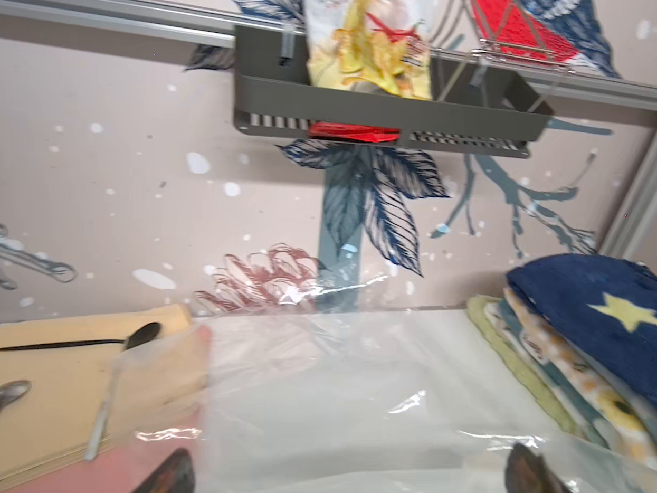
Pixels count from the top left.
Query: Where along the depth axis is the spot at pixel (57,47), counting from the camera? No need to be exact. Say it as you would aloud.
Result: Eighteen inches
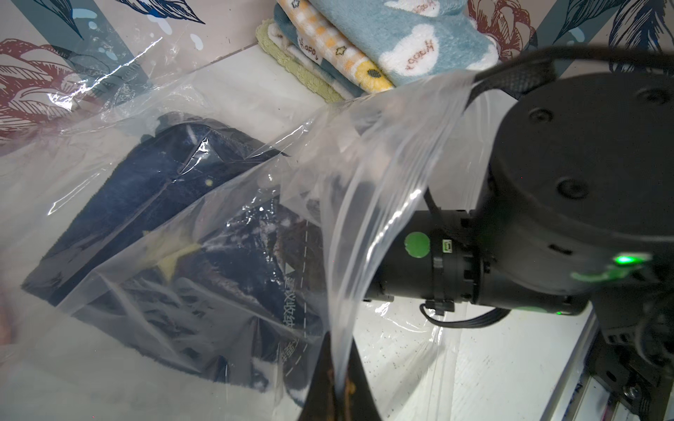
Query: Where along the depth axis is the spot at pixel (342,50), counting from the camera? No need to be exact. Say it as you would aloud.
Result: Thirteen inches
